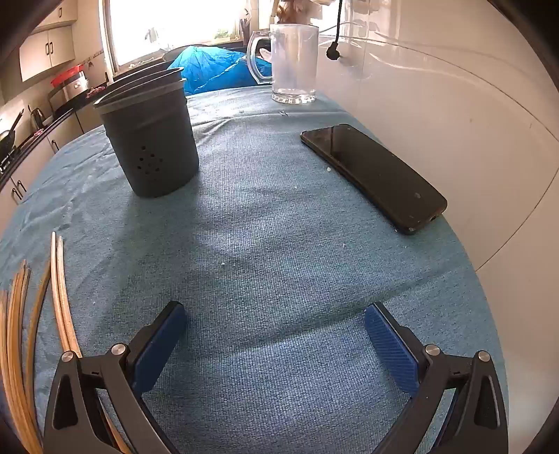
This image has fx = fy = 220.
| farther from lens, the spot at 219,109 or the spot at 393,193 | the spot at 219,109 |
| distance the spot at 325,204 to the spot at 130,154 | 162 millimeters |
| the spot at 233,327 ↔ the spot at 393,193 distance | 164 millimeters |
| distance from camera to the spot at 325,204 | 167 millimeters |
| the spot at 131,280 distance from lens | 125 millimeters |
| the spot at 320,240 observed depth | 147 millimeters |
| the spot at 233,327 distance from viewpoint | 112 millimeters |
